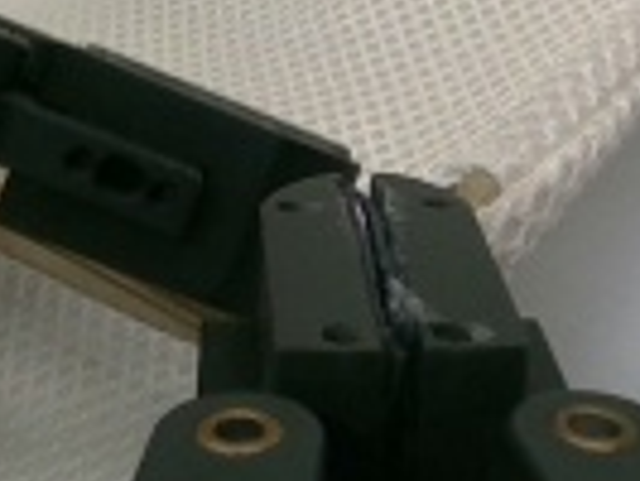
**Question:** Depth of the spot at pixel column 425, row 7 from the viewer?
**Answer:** 216 millimeters

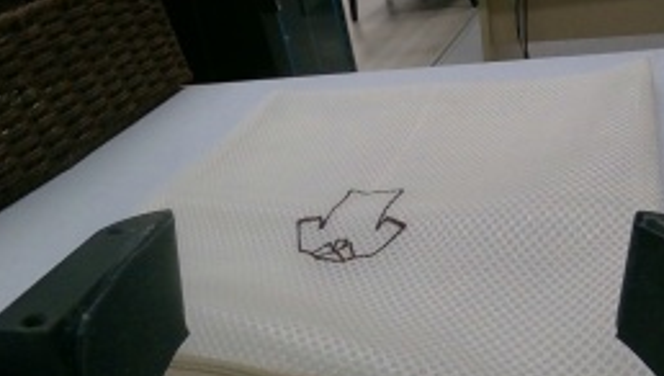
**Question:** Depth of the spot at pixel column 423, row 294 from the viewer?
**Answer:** 238 millimeters

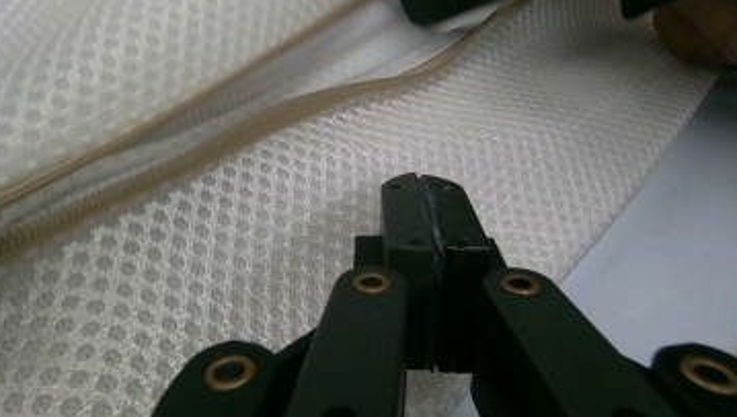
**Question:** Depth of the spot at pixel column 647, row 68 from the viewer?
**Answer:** 175 millimeters

